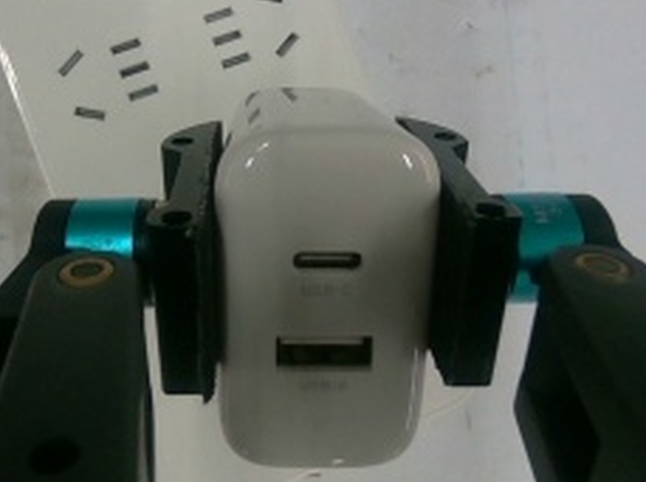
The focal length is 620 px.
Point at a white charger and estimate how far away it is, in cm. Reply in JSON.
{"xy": [323, 280], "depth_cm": 8.9}
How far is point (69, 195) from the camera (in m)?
0.152
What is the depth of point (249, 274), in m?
0.090
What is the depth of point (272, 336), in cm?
9.2
